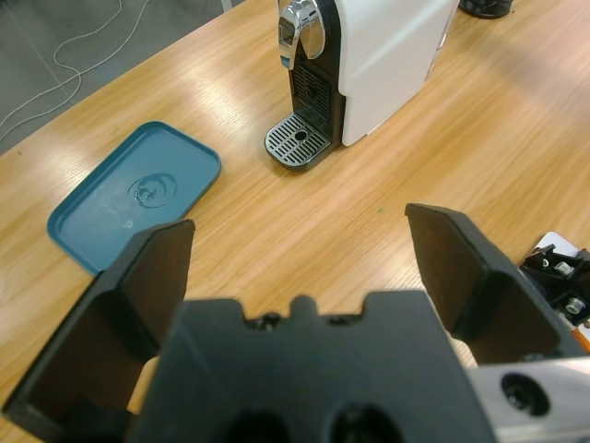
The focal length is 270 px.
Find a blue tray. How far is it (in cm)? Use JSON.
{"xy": [150, 180], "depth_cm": 41.7}
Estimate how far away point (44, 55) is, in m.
1.76
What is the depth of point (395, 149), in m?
0.41
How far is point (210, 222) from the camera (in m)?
0.39
